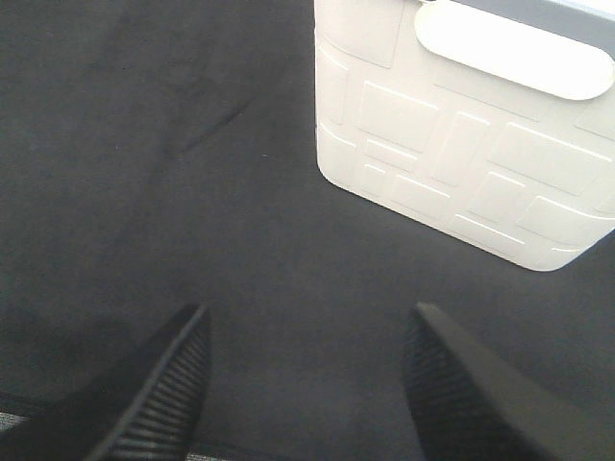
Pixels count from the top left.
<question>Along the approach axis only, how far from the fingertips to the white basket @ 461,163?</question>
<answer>184 millimetres from the fingertips.</answer>
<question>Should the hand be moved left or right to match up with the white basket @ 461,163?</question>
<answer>Right, as far as I can tell.</answer>
